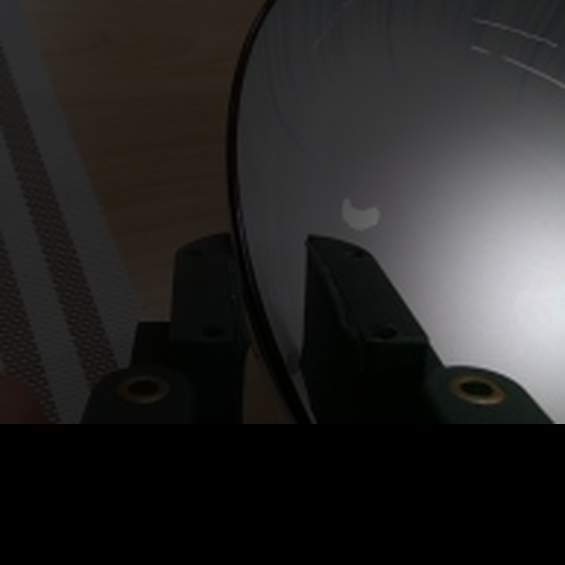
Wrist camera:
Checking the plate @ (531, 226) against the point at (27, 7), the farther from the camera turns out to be the point at (27, 7).
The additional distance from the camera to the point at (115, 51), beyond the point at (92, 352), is 91 millimetres.
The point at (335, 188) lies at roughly 158 millimetres from the camera.
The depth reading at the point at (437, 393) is 70 millimetres.
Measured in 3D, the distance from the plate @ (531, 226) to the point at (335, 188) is 65 millimetres.
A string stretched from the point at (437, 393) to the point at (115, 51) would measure 252 millimetres.
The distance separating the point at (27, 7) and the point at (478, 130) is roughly 201 millimetres.
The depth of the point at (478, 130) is 195 millimetres.
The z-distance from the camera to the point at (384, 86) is 184 millimetres.
